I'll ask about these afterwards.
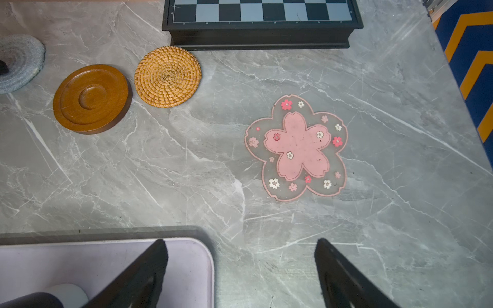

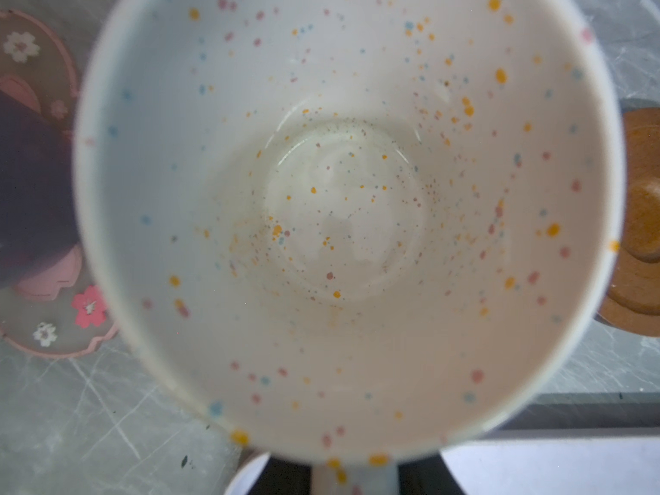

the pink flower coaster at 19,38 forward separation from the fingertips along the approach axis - 102 millimeters
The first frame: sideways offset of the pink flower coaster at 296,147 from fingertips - Right 85 millimeters
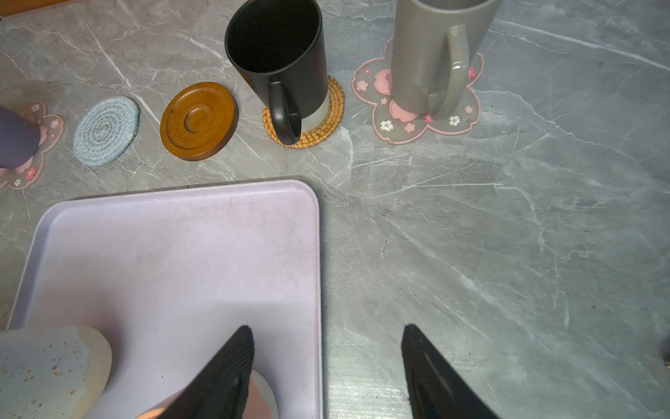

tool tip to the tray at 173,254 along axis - 164 millimeters
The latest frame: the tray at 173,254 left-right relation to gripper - Left
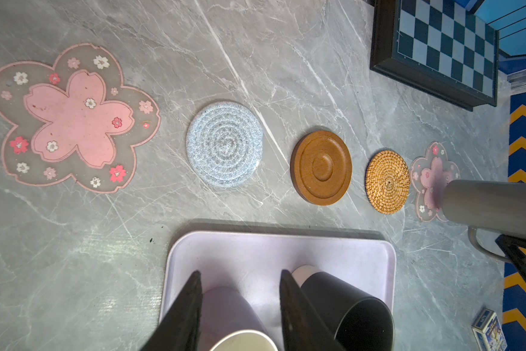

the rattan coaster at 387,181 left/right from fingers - Right 268 millimeters
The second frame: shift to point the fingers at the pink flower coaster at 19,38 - Left 157 millimeters and up 104 millimeters
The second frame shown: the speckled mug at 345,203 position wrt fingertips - Left 3 millimeters, up 39 millimeters and forward 63 millimeters
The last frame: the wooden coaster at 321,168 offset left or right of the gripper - Right 130 millimeters
